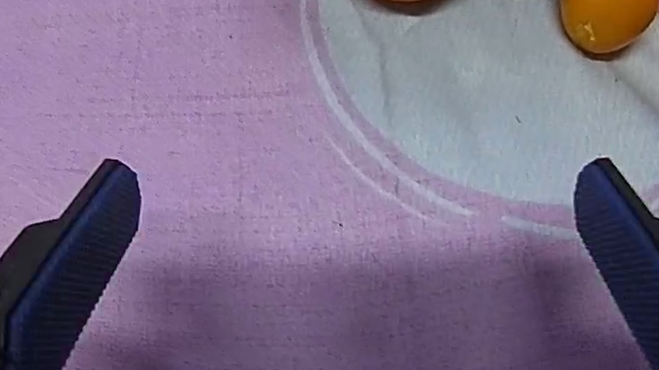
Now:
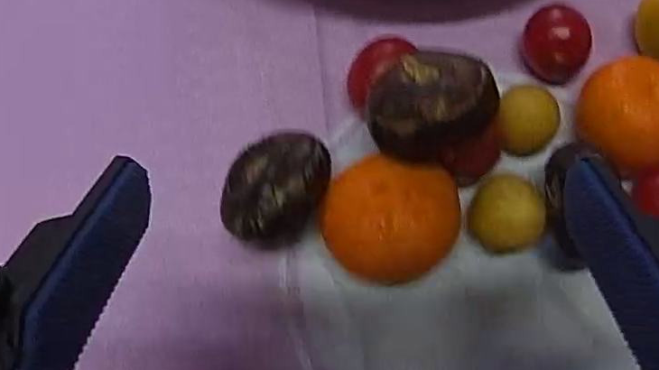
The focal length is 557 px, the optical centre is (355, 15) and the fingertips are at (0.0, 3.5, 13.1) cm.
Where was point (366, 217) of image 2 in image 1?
out of view
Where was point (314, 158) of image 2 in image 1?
out of view
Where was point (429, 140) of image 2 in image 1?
out of view
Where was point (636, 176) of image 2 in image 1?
out of view
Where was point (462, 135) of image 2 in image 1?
out of view
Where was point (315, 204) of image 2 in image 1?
out of view
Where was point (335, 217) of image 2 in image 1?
out of view
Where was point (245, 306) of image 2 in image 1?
[264, 26]
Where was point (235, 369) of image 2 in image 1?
[251, 88]
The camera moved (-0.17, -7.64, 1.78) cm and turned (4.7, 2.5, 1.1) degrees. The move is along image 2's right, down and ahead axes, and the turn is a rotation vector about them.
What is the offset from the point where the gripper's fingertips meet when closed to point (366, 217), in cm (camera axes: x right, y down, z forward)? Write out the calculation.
Match in image 1: out of view, so can't triangulate
Estimated depth: about 15.6 cm
Right of the camera: about 0.3 cm
Down from the camera: about 5.9 cm
From the fingertips = (right, down, depth) - fingertips = (0.3, 5.9, 15.6) - (0.0, 3.5, 13.1) = (0.3, 2.4, 2.5) cm
Is that point where the fingertips would close? no
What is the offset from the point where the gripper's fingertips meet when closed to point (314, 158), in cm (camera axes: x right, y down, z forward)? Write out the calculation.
Match in image 1: out of view, so can't triangulate
Estimated depth: about 17.0 cm
Right of the camera = (x - centre x) * depth / focal length = (314 - 355) * 17.0 / 557 = -1.3 cm
Down from the camera = (y - centre y) * depth / focal length = (158 - 15) * 17.0 / 557 = 4.4 cm
From the fingertips = (right, down, depth) - fingertips = (-1.3, 4.4, 17.0) - (0.0, 3.5, 13.1) = (-1.3, 0.9, 3.9) cm
Is that point where the fingertips would close? no
